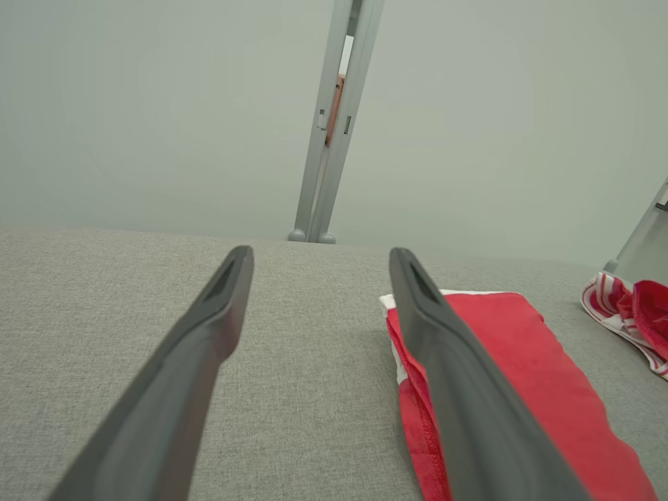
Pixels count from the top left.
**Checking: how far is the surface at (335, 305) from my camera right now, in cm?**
33.5 cm

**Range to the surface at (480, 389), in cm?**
6.7 cm

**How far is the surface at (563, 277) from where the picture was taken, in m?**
0.545 m

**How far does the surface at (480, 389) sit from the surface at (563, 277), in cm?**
57.9 cm

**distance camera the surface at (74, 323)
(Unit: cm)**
24.5 cm

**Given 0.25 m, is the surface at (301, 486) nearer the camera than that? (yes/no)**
Yes

